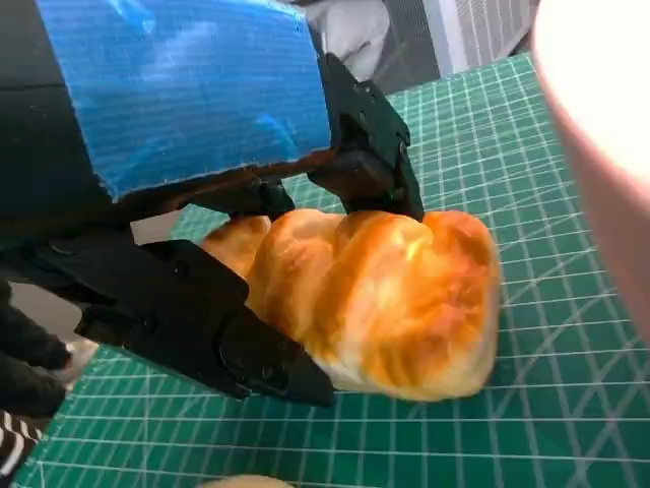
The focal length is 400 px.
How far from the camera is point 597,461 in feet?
0.312

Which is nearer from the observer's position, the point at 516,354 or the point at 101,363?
the point at 516,354

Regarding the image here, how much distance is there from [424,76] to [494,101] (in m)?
1.098

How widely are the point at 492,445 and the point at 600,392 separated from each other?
1.25 inches

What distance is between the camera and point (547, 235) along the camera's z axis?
14.6 centimetres

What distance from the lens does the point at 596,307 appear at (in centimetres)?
12.0

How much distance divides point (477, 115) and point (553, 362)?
15.2 cm

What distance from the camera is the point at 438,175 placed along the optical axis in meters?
0.198

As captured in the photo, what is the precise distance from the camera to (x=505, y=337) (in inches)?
4.98

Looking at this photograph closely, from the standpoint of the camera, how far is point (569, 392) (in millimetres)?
108

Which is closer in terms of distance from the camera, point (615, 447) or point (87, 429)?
point (615, 447)

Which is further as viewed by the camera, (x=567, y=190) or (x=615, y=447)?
(x=567, y=190)

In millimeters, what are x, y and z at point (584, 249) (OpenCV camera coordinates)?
(90, 1, 136)

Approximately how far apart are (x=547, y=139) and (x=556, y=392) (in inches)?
4.82

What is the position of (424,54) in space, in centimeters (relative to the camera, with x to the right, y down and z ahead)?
(29.5, -56.4, 116.3)

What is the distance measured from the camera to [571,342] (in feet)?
0.383

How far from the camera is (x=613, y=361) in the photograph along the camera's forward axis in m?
0.108
